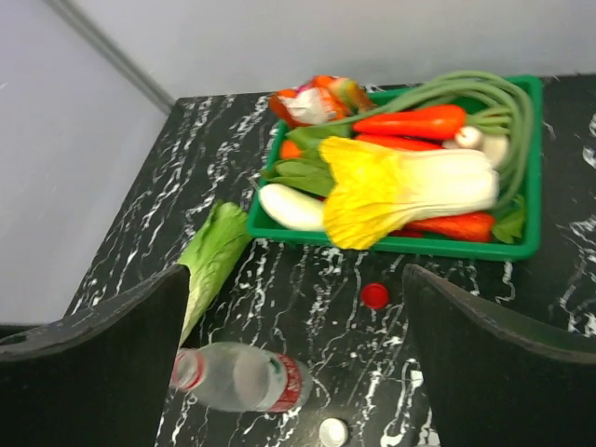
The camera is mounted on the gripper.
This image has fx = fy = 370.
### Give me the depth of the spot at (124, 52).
Close to 0.781 meters.

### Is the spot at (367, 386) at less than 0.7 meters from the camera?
Yep

